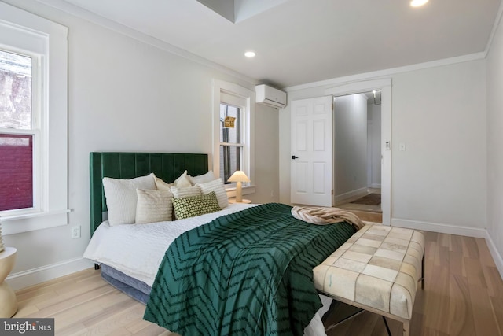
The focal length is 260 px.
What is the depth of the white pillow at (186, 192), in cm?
256.4
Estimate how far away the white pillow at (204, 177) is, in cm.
312.9
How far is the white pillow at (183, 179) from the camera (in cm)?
286.4
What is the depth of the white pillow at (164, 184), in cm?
266.4
